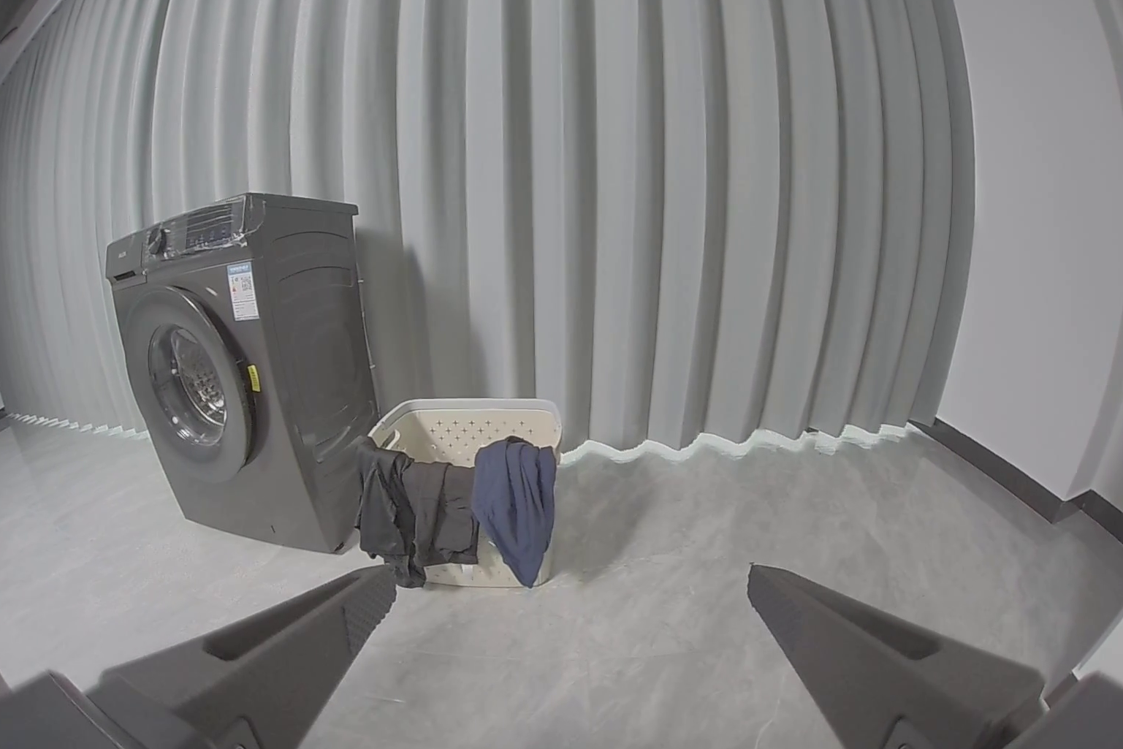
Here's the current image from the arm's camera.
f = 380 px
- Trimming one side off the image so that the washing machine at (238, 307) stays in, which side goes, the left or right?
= right
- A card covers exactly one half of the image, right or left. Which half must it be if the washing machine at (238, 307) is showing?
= right
